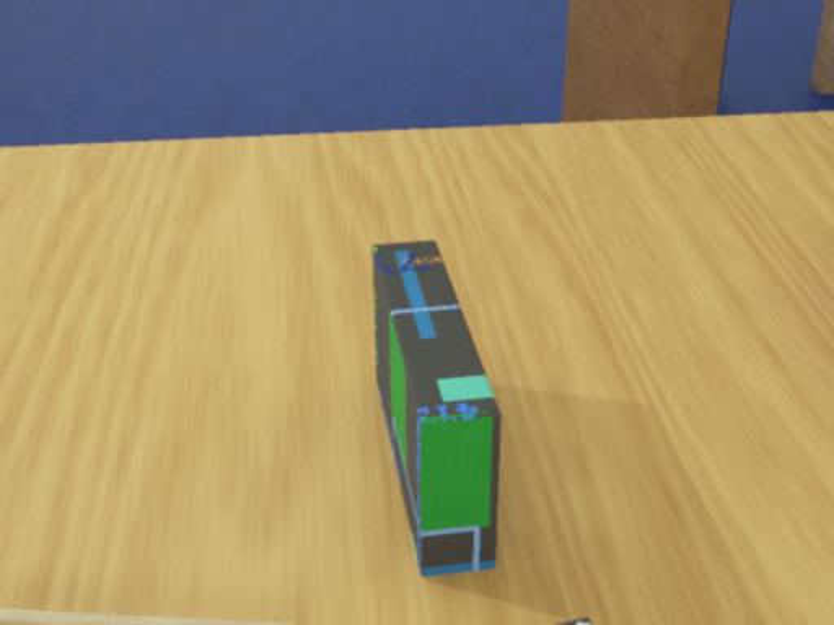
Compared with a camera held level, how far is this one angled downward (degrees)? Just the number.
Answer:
31
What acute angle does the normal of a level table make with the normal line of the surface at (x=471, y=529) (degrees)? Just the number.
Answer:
90
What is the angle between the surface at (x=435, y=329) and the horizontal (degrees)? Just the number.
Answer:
0
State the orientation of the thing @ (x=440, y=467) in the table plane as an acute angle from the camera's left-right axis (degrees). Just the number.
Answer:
81
